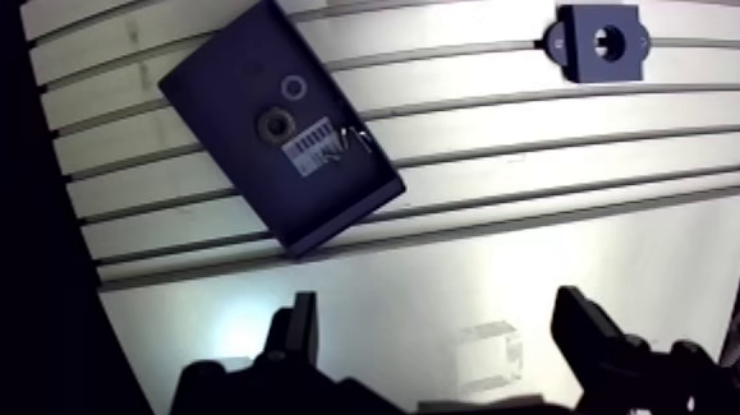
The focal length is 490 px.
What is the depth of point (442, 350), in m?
0.53
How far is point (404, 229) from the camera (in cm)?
48.3
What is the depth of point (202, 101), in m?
0.42
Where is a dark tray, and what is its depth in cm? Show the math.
Position in the image: (215, 91)
Edges: (225, 173), (340, 90)
Apparent span = √((340 − 225)² + (173 − 90)²) = 142 px
True span ≈ 12.9 cm
Depth = focal length × true span / apparent span = 490 × 12.9 / 142 = 44.5 cm
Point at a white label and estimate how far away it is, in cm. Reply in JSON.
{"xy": [309, 138], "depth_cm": 43.6}
